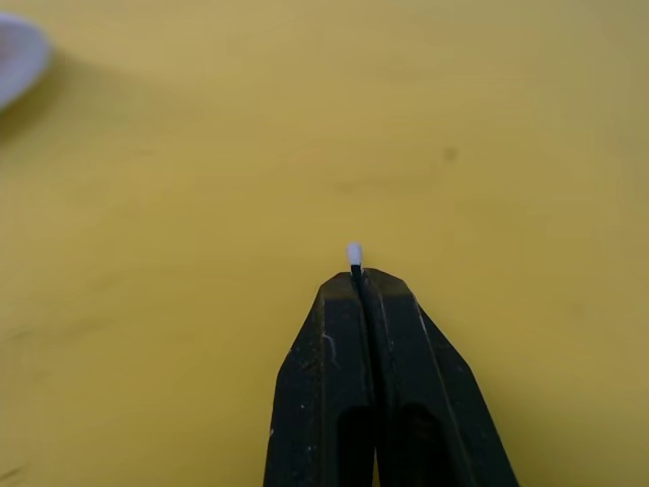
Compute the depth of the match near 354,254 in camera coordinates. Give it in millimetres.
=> 118
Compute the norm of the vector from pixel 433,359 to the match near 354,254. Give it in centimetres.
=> 5.5
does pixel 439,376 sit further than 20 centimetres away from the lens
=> no
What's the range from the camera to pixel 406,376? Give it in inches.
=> 2.4
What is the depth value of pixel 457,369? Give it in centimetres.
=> 6.6
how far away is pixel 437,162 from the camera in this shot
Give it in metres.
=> 0.160
